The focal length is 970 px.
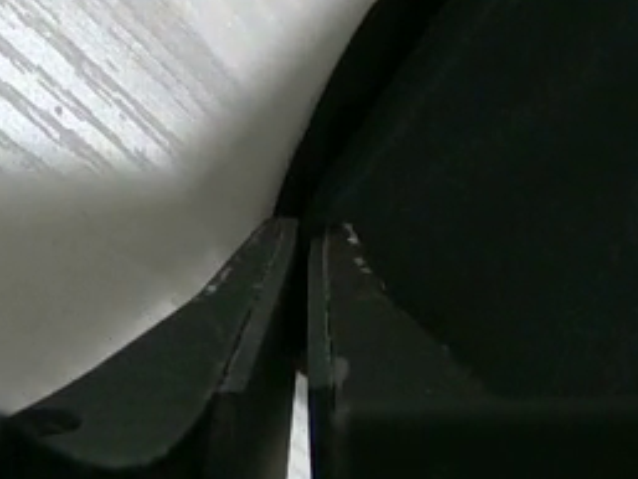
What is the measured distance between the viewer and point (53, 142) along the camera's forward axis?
0.437 ft

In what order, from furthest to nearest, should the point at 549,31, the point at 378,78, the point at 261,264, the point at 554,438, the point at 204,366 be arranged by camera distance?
the point at 549,31 > the point at 378,78 > the point at 261,264 > the point at 204,366 > the point at 554,438

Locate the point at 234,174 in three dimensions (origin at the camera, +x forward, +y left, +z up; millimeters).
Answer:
(156, 13, 11)

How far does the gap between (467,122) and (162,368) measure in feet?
0.373

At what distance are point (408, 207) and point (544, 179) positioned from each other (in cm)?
4.2

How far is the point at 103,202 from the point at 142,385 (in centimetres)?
6.1

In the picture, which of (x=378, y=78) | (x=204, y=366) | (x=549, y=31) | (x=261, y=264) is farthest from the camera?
(x=549, y=31)

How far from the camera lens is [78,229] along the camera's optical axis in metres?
0.139

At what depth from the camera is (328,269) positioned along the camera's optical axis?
0.118 meters

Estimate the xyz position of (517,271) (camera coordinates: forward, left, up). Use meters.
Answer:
(0.209, -0.043, -0.007)

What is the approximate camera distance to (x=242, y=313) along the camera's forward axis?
0.341 feet

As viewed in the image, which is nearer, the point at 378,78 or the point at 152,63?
the point at 152,63

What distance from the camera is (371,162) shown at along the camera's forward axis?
0.568 ft

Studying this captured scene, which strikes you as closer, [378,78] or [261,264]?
[261,264]

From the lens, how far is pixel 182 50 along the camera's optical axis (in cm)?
14.3

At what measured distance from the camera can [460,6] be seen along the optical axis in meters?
0.179

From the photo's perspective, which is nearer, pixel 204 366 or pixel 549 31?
pixel 204 366

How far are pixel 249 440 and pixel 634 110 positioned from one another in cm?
16.6

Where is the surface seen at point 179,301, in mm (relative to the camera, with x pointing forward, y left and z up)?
(155, 22, -9)

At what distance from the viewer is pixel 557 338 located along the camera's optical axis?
0.224 metres

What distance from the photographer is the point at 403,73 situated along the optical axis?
174mm

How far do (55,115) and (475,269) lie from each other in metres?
0.098
